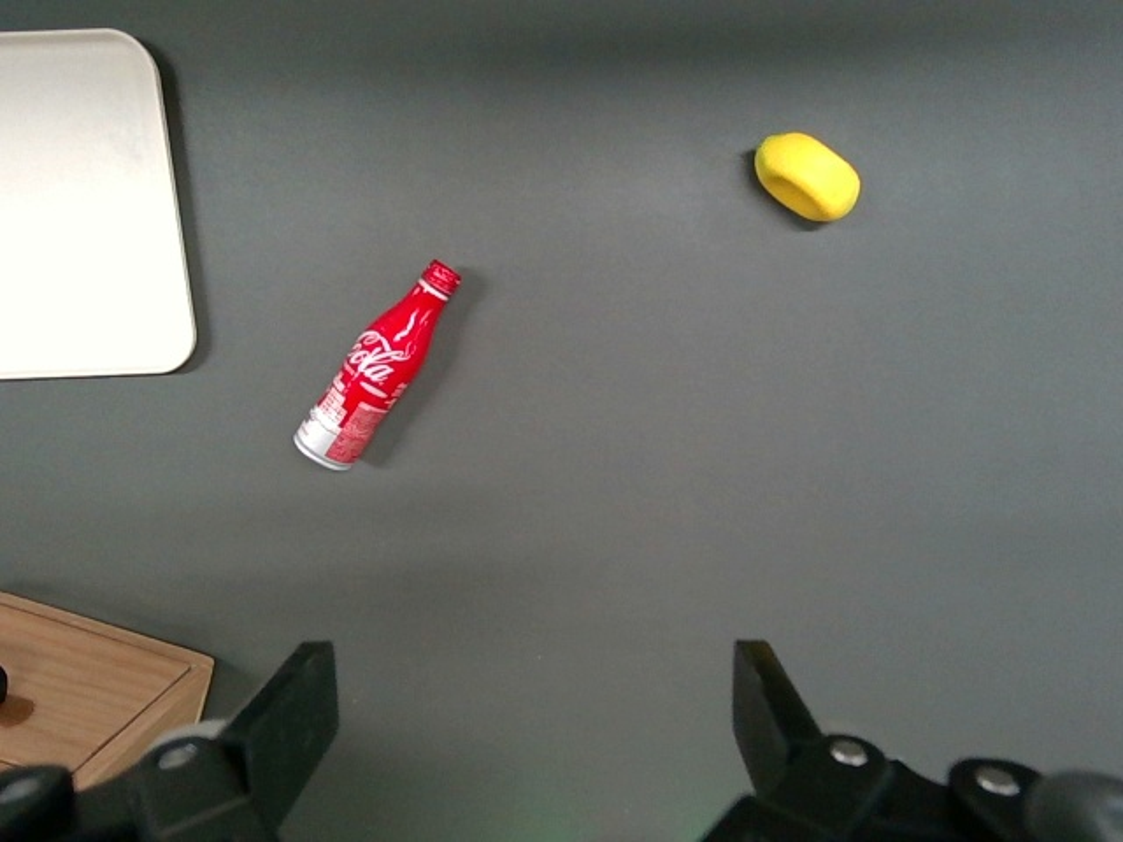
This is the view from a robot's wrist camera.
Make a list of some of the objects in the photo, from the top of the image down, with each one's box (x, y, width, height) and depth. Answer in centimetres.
- white tray: [0, 30, 195, 349]; 56.1 cm
- yellow object: [755, 132, 105, 91]; 50.1 cm
- red bottle: [293, 261, 167, 209]; 52.5 cm
- wooden box: [0, 593, 212, 195]; 53.5 cm

